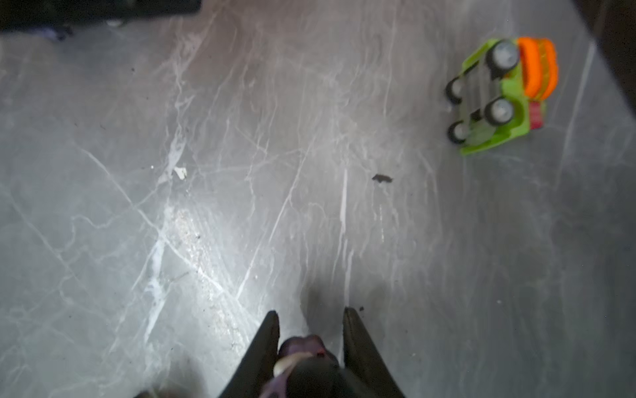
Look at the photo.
### Does the end effector have to travel left to line up with the green-and-orange car? Return a boolean.
false

### How far in the gripper's pointing direction does the green-and-orange car lie beyond the fingertips? Round it.
0.05 m

### Looking through the wrist camera, do I go up or down to face the green-and-orange car head-on?
up

